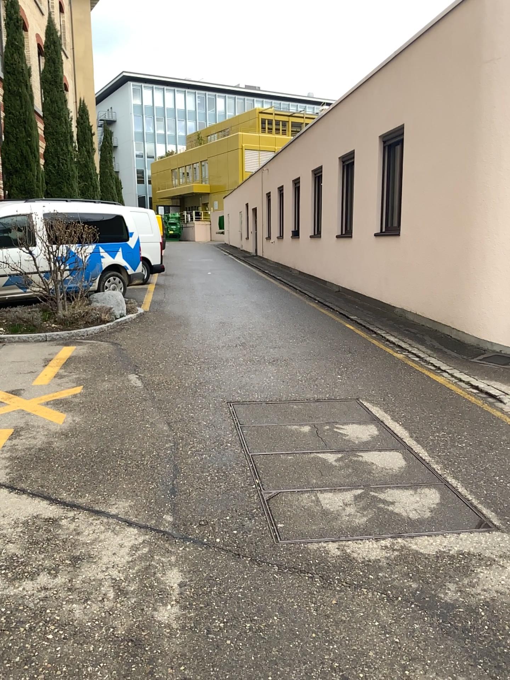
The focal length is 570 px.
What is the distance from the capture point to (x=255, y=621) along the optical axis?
2223 mm

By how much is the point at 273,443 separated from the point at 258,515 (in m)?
1.05

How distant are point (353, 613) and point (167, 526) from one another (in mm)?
1064

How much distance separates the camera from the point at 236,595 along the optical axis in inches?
93.9

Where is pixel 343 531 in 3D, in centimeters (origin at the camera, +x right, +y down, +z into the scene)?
(46, 103, 293)

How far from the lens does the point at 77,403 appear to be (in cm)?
477

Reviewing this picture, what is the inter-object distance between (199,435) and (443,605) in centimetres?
222

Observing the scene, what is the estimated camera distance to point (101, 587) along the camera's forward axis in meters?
2.41

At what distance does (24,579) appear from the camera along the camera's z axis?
2.44 metres

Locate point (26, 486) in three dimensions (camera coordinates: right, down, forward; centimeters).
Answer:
(-133, 90, 331)

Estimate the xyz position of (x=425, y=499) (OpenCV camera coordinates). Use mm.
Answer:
(995, 970, 3291)

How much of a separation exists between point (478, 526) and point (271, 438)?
5.30 ft

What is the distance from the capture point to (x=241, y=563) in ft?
8.60

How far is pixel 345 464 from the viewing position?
12.3 feet

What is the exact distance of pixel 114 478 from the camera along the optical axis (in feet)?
11.3

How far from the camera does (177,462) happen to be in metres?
3.72

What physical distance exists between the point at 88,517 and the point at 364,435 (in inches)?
84.1
